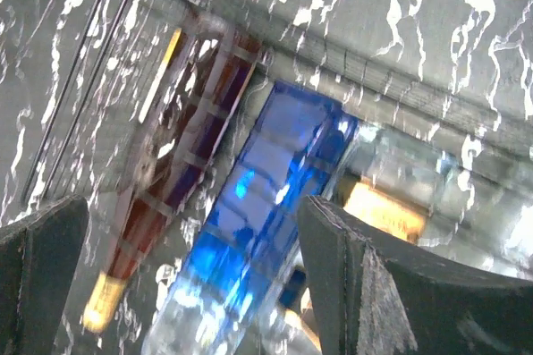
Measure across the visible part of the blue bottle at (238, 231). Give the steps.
Actual size ≈ 7.5 cm
Edges: (208, 216), (291, 258)
Size in the image = sqrt((291 - 208)^2 + (258 - 216)^2) = 93 px
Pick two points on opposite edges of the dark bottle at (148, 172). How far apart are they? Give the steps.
Actual size ≈ 6.5 cm
Edges: (126, 162), (191, 191)
Size in the image = sqrt((191 - 126)^2 + (191 - 162)^2) = 71 px
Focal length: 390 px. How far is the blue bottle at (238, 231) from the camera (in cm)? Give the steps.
Depth = focal length * actual size / size in the image = 390 * 7.5 / 93 = 31.5 cm
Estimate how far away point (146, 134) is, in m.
0.33
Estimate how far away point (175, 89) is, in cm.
31.7
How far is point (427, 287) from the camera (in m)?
0.06
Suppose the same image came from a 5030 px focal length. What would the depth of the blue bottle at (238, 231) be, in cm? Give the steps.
Depth = focal length * actual size / size in the image = 5030 * 7.5 / 93 = 405.6 cm
